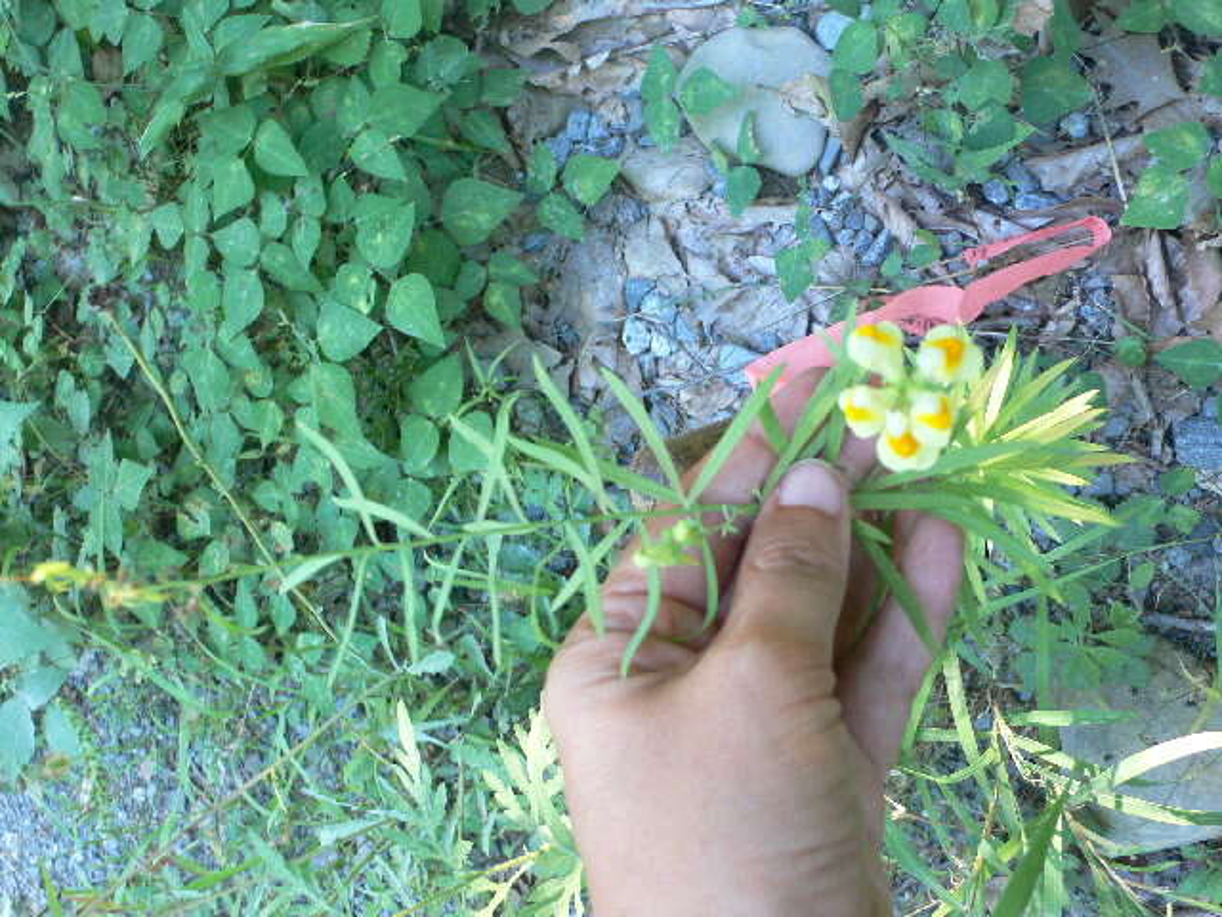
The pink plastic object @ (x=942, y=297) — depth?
It's 24.4 in away.
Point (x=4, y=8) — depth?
It's 27.7 in away.
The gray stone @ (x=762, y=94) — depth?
It's 26.9 in away.
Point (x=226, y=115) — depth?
It's 25.7 in away.
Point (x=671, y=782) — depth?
It's 18.0 in away.
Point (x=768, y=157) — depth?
It's 27.0 in away.
